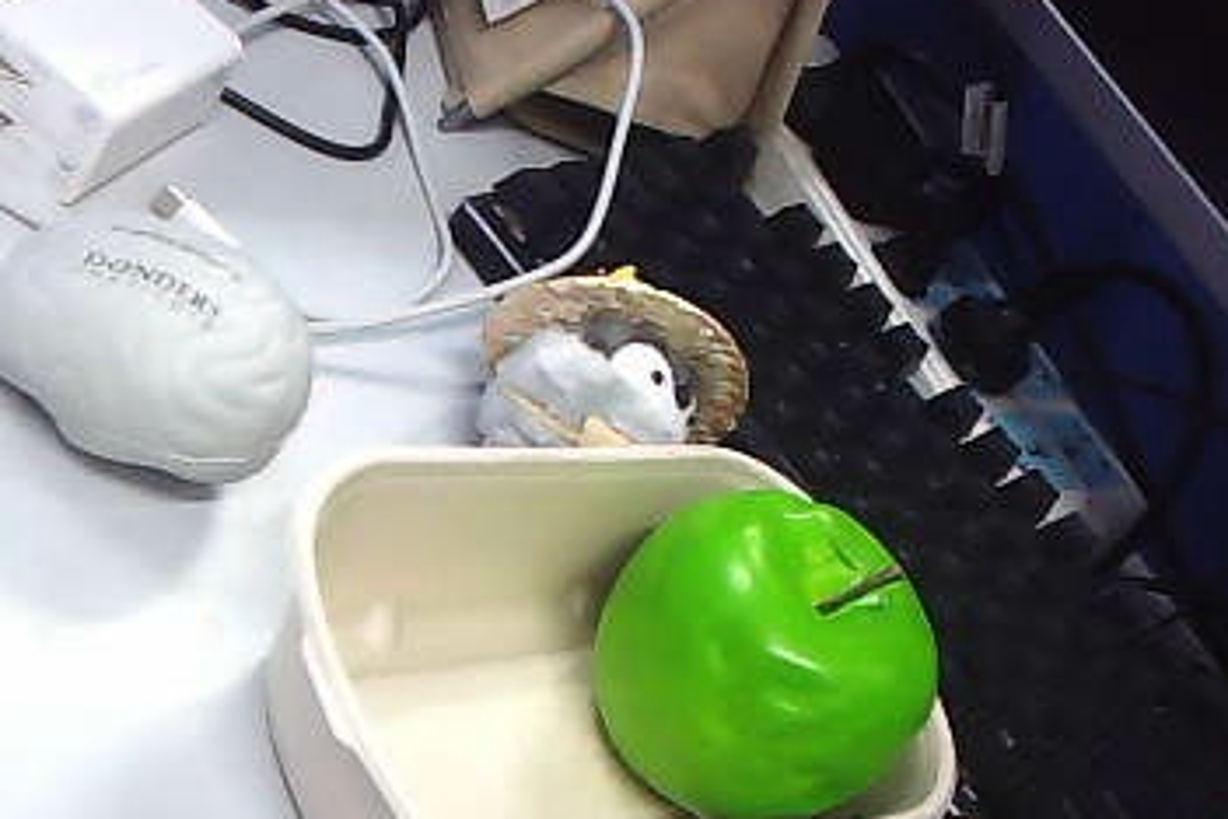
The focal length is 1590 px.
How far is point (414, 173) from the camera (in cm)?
51.5
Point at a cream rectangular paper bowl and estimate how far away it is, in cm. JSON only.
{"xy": [467, 792], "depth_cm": 36.9}
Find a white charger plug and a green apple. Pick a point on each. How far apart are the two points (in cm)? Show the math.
White charger plug: at (99, 57), depth ≈ 40.1 cm
Green apple: at (760, 642), depth ≈ 36.3 cm
Gap in the image plane ≈ 21.6 cm
Depth gap = 40.1 − 36.3 = 3.8 cm
Straight-line distance = √(gap in the image plane² + depth gap²) = √(21.6² + 3.8²) = 21.9 cm
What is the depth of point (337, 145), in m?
0.495
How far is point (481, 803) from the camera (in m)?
0.370
